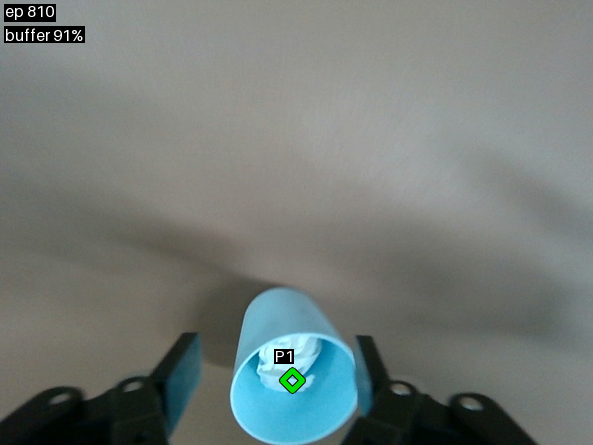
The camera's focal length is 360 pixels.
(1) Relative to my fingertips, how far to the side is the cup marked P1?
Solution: Approximately 0.6 cm to the right.
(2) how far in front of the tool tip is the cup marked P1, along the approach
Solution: Still 6.4 cm.
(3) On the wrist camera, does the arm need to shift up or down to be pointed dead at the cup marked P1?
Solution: Move down in the image.
